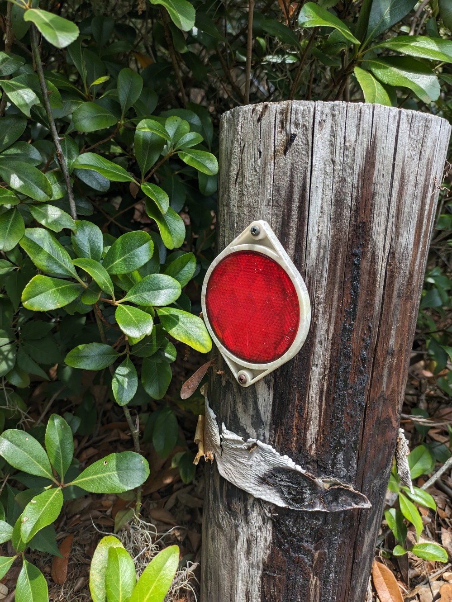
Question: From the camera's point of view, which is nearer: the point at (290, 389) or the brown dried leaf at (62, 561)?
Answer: the point at (290, 389)

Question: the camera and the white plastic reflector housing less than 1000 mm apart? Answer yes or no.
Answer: yes

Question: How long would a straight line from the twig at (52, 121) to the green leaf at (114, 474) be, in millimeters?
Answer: 265 mm

